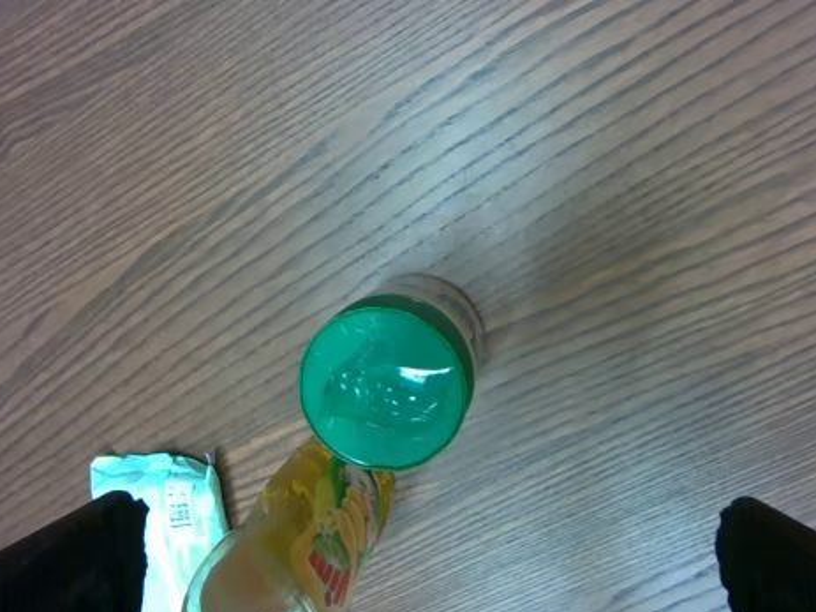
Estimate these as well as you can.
1. Report the yellow bottle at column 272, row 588's offset above or below the gripper's aim line in the gripper's own frame.
[A] up: 11 cm
[B] down: 11 cm
[B] down: 11 cm
2. how far is the hand from the white barcode label at the finger tips
[A] 91 cm
[B] 26 cm
[C] 49 cm
[B] 26 cm
3. gripper to the yellow bottle: go left or go right?
[A] right
[B] left
[B] left
4. How far away from the viewer does the green-lidded jar sit?
[A] 10 cm
[B] 46 cm
[C] 21 cm
[D] 4 cm
[C] 21 cm
5. Lateral shift needed to align the end effector with the green-lidded jar?
[A] left: 2 cm
[B] right: 2 cm
[A] left: 2 cm
6. The yellow bottle — how far ahead of the fingertips along the approach axis?
[A] 55 cm
[B] 15 cm
[C] 8 cm
[D] 29 cm
[C] 8 cm
